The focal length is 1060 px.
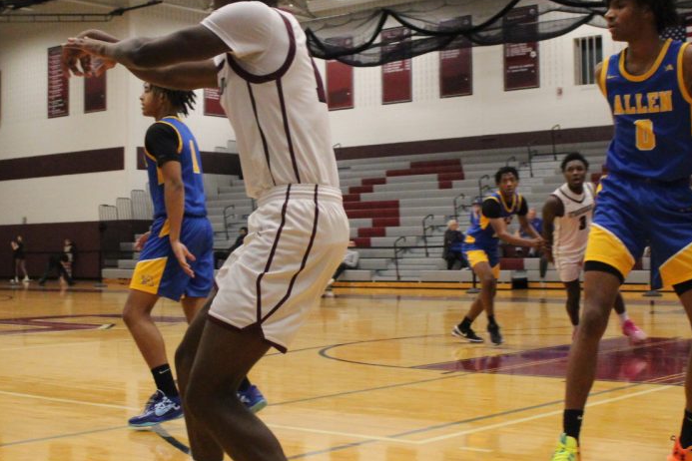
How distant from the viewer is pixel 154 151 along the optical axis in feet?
18.3

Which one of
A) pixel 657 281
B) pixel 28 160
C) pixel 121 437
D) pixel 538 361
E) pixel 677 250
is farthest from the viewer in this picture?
pixel 28 160

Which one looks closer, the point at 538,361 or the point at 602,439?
the point at 602,439

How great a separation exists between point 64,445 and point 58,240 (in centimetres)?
2442

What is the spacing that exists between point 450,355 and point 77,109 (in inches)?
840

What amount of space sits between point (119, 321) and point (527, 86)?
1386cm

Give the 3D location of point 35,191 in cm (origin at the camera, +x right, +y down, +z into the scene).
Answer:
(-865, -110, 2921)

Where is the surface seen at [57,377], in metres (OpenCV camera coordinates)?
(-2.06, 1.05, 7.50)

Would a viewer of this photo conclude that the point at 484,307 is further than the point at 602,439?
Yes

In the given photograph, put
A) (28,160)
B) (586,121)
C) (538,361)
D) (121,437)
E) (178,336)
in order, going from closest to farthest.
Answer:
(121,437), (538,361), (178,336), (586,121), (28,160)

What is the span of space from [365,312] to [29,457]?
10.3 metres

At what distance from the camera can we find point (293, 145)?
3019mm

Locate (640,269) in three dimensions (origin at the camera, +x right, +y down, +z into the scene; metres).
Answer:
(5.33, 0.71, 19.41)

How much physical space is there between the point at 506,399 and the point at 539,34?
14.5 meters

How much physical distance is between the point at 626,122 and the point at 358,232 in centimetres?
2004

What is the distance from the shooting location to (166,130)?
5.56 meters

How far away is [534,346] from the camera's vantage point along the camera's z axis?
9.44m

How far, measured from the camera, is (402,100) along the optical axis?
26.7 metres

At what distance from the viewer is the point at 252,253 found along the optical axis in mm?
2976

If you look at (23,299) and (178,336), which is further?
(23,299)

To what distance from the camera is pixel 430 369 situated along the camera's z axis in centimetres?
786

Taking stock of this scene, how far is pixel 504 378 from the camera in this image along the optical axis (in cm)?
726

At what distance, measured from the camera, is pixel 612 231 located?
4.43m
